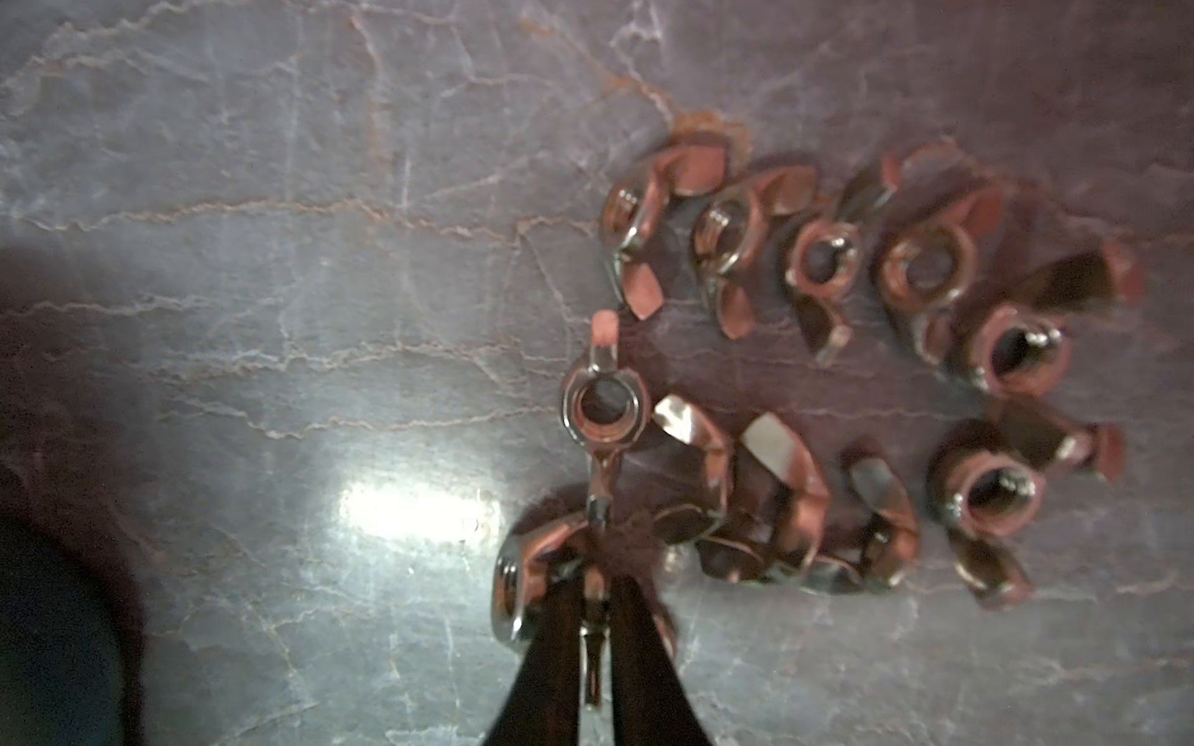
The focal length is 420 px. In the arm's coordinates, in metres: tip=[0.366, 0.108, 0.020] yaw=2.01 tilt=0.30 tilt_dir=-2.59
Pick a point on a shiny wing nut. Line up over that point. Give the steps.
Shiny wing nut: pixel (686, 169)
Where the gripper would land: (593, 591)
Gap right in the picture ≈ 0.017 m
Gap up in the picture ≈ 0.087 m
Picture right, in the arm's axes = (cos(yaw), sin(yaw)) = (cos(2.01), sin(2.01)) = (-0.425, 0.905)
Picture up, in the arm's axes = (-sin(yaw), cos(yaw)) = (-0.905, -0.425)
Move = gap right · picture right + gap up · picture up = 0.017 · (-0.425, 0.905) + 0.087 · (-0.905, -0.425) = (-0.086, -0.022) m
Goal = tip + move = (0.366, 0.108) + (-0.086, -0.022) = (0.280, 0.086) m
Length of the move = √((-0.086)² + (-0.022)²) = 0.089 m
Lined up before the move (within 0.02 m)? 0.089 ≥ 0.02, so no
